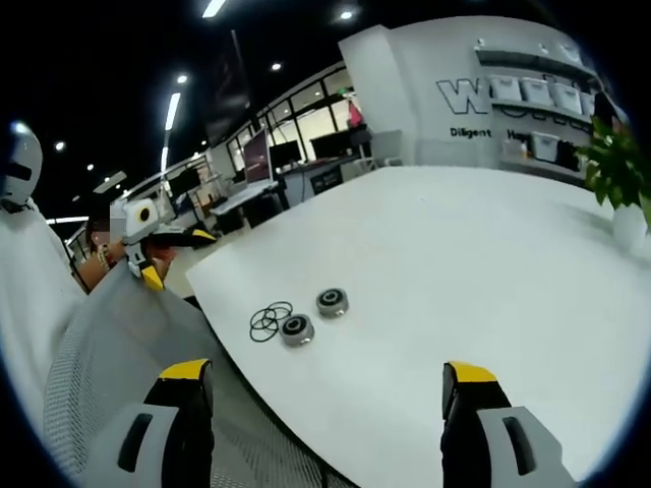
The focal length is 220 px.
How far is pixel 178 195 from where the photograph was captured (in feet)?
9.22

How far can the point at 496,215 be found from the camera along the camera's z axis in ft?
1.24

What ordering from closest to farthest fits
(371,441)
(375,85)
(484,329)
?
(371,441), (484,329), (375,85)

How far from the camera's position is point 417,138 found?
73.60 inches

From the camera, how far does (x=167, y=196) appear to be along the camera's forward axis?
3.95m

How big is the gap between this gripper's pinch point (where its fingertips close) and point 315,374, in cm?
9.8

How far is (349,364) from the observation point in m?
0.20

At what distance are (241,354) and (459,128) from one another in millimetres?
2528

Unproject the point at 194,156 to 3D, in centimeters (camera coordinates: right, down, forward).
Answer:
(-334.6, -260.7, 418.1)

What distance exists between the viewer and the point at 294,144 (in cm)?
260.7

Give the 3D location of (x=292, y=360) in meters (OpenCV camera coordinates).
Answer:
(-0.041, 0.116, 0.225)

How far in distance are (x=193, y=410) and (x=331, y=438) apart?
0.13 meters

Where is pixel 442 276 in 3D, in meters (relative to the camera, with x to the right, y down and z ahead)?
(0.165, 0.023, 0.277)

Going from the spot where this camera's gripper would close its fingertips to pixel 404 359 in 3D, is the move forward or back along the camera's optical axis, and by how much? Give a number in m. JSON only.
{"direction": "forward", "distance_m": 0.065}

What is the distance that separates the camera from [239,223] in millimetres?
3236

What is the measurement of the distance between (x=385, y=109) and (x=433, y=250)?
2.32 meters

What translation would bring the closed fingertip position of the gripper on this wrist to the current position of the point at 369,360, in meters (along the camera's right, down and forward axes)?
(0.039, 0.042, 0.076)

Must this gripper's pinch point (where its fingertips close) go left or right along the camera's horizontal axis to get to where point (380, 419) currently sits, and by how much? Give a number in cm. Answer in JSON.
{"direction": "right", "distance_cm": 4.1}

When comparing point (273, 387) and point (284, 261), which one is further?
point (284, 261)

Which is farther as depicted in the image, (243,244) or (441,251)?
(243,244)

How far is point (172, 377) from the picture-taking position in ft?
0.23

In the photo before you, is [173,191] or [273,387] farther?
[173,191]

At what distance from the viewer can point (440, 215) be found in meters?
0.45

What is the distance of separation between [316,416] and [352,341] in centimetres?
9.5

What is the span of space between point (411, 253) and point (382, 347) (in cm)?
18.9

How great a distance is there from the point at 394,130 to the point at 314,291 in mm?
2329

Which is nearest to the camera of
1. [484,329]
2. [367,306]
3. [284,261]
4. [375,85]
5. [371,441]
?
[371,441]
